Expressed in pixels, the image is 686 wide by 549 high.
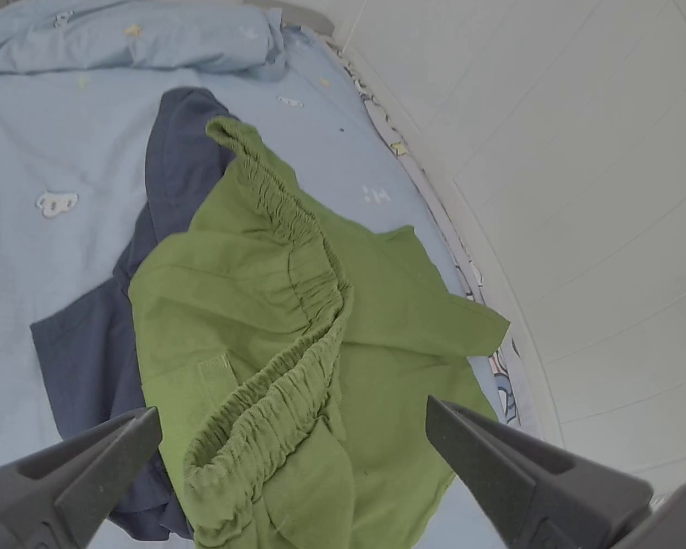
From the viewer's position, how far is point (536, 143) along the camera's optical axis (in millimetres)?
354

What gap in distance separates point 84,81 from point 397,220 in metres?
0.560

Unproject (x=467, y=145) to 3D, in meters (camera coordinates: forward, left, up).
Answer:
(0.459, -0.220, 0.216)

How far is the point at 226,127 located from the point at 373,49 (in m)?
0.693

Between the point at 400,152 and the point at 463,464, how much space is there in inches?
21.11

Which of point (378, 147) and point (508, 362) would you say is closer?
point (508, 362)

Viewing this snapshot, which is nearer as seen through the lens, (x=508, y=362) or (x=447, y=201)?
(x=508, y=362)

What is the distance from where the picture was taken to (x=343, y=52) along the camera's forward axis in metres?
0.799

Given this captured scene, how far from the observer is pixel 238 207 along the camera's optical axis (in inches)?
9.98

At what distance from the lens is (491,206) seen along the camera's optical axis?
43.0cm

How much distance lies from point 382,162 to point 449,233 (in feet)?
0.549

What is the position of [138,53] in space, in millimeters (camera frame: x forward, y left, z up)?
(337, 338, 393)

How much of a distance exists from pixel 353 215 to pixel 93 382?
1.124 feet

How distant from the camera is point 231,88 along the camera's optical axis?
1.395 ft

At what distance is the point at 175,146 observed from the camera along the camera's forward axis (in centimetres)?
27.4

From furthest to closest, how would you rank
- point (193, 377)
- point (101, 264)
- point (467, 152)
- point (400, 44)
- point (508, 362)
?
1. point (400, 44)
2. point (467, 152)
3. point (508, 362)
4. point (101, 264)
5. point (193, 377)

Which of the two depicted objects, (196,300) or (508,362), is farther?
(508,362)

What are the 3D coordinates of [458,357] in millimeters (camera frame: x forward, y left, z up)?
(327, -138, -96)

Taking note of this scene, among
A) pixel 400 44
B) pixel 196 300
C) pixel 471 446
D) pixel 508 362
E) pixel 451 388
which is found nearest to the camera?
pixel 471 446

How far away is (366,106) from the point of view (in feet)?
1.924

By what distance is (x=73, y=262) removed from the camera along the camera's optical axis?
0.610ft

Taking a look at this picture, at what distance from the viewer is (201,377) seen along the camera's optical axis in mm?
146

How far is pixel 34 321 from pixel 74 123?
0.929 ft
